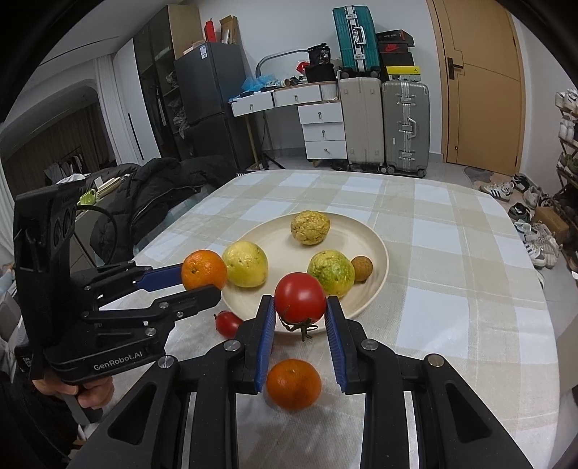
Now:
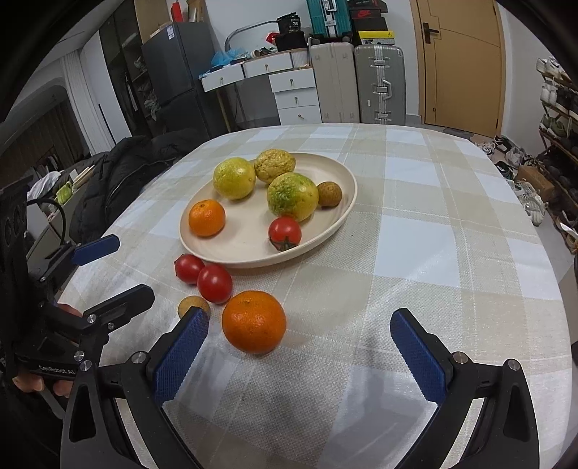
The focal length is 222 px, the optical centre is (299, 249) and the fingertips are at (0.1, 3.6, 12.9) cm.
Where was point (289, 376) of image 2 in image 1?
[318, 428]
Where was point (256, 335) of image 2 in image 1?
[297, 398]
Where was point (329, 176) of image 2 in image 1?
[361, 242]
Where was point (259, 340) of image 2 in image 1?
[300, 401]
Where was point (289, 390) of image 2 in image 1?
[317, 438]
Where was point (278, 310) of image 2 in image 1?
[316, 377]
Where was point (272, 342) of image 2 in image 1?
[308, 402]
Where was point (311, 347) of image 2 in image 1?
[338, 405]
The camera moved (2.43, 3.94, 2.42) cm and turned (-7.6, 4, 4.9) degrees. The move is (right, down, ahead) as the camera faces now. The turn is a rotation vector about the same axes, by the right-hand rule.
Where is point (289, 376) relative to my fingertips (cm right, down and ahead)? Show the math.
Match in image 1: (318, 428)
Lens distortion: too large to triangulate
Depth ≈ 13.6 cm
Right of the camera ≈ -0.7 cm
Down from the camera ≈ 8.8 cm
Offset = (right, down, depth) - fingertips = (-0.7, 8.8, 13.6) - (0.1, 3.6, 12.9) = (-0.8, 5.2, 0.7) cm
Between the fingers? no
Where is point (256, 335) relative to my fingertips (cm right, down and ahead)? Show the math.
Match in image 1: (297, 398)
Lens distortion: too large to triangulate
Depth ≈ 13.0 cm
Right of the camera ≈ -2.7 cm
Down from the camera ≈ 5.4 cm
Offset = (right, down, depth) - fingertips = (-2.7, 5.4, 13.0) - (0.1, 3.6, 12.9) = (-2.8, 1.8, 0.1) cm
Between the fingers? maybe
